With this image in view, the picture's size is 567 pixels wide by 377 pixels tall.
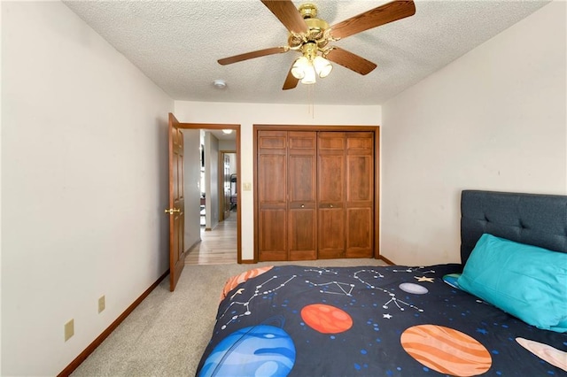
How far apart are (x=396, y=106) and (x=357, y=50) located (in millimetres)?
1476

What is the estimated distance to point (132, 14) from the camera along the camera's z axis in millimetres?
1632

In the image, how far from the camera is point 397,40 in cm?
194

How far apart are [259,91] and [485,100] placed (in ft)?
7.77

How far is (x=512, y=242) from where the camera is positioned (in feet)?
4.65

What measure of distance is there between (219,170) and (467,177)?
6116mm

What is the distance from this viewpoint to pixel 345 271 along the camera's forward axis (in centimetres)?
178

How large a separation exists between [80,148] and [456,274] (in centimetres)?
284

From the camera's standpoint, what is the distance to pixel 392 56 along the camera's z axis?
7.25 feet

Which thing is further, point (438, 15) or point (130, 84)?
point (130, 84)

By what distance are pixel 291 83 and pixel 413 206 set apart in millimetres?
2097

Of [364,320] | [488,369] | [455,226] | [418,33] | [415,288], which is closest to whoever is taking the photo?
[488,369]

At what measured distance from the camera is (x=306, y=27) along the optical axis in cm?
136

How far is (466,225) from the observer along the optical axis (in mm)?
1953

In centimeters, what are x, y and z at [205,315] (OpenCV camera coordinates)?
(-75, 122, 224)

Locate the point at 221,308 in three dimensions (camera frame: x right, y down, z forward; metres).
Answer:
(-0.38, 0.74, 1.43)

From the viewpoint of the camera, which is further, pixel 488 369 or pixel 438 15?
pixel 438 15

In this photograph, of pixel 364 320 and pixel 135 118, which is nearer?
pixel 364 320

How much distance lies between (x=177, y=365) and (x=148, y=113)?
2.48 meters

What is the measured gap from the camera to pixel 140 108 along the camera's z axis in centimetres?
249

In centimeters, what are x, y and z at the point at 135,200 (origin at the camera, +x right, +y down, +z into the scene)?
(-151, 12, 238)

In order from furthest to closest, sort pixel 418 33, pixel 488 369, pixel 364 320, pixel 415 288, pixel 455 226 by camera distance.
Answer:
1. pixel 455 226
2. pixel 418 33
3. pixel 415 288
4. pixel 364 320
5. pixel 488 369

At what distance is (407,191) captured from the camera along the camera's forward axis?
3.03 m
